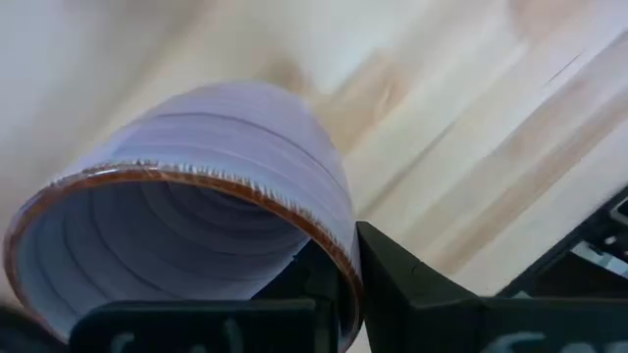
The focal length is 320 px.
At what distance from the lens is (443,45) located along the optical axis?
0.807ft

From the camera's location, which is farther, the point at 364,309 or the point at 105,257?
the point at 105,257

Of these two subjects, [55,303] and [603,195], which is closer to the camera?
[55,303]

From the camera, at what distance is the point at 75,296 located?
0.310 ft

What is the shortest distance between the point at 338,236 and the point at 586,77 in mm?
343

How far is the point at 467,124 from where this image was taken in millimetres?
274

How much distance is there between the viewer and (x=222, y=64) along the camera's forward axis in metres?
0.212

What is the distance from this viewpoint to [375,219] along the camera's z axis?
0.281 metres

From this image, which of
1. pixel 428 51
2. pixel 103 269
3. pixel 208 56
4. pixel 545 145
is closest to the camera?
pixel 103 269

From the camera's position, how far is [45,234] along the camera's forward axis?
3.38 inches

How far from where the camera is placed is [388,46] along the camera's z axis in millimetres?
236

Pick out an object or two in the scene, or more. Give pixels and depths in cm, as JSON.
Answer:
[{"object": "translucent pale purple cup", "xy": [196, 196], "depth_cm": 14.2}]

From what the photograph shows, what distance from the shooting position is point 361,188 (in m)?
0.268

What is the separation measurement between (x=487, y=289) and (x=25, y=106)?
42.5 cm

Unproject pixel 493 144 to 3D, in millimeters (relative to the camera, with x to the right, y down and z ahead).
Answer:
(160, -33, 287)

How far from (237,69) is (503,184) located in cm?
26.3

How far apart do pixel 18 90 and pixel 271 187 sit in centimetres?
21.4

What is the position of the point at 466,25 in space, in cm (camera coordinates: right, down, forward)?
(11.7, -12.1, 24.6)
